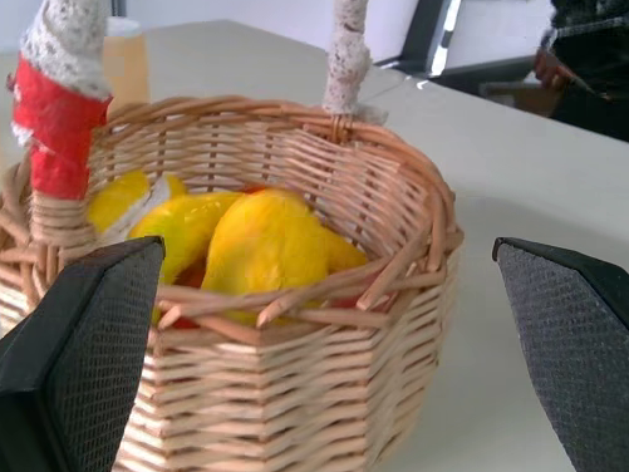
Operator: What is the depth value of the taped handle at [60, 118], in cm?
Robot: Around 12.0 centimetres
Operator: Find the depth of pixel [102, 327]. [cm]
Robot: Around 7.1 centimetres
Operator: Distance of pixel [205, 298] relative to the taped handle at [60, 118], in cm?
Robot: Around 6.0 centimetres
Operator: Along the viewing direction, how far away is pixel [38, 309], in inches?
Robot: Around 2.6 inches
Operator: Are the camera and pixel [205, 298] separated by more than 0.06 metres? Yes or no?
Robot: Yes
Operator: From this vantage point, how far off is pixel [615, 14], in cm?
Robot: Around 13.6 centimetres
